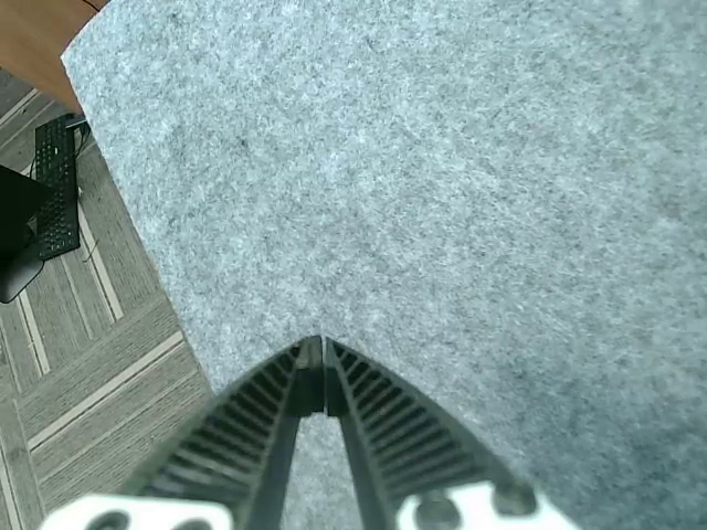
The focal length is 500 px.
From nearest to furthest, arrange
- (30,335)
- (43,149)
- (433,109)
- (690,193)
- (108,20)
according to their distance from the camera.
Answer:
(690,193)
(433,109)
(108,20)
(30,335)
(43,149)

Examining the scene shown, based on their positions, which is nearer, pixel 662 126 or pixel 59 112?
pixel 662 126

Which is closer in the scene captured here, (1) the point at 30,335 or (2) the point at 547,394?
(2) the point at 547,394

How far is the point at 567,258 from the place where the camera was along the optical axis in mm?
191

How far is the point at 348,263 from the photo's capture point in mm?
223

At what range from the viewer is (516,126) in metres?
0.210

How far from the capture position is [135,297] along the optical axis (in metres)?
1.157

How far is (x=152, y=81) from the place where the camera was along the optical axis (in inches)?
11.46

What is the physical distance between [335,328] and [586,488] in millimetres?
110

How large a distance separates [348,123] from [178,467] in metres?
0.189

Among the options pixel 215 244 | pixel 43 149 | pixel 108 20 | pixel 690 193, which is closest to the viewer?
pixel 690 193

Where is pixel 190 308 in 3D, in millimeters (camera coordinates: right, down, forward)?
(-79, 21, 245)

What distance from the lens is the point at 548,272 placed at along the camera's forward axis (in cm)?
19.3

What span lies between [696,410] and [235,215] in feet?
0.672

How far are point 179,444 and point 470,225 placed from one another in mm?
151

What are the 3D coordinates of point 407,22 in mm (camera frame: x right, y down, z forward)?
(27, -117, 241)

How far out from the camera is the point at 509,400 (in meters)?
0.187

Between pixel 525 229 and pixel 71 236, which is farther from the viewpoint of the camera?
pixel 71 236

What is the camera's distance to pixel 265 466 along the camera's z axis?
0.276 ft

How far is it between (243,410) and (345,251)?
0.131 meters

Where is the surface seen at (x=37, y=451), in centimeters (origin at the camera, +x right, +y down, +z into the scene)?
(-72.2, 42.6, 114.6)

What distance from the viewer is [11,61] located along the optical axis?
3.650ft

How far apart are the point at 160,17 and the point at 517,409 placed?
293 mm
